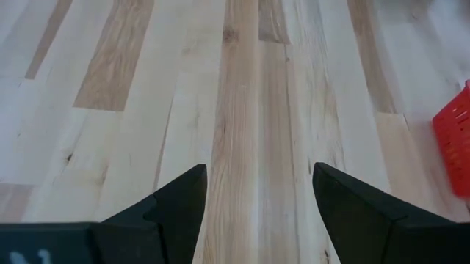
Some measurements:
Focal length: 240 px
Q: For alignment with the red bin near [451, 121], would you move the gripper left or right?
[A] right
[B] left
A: A
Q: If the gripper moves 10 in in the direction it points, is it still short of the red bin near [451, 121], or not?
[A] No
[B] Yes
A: A
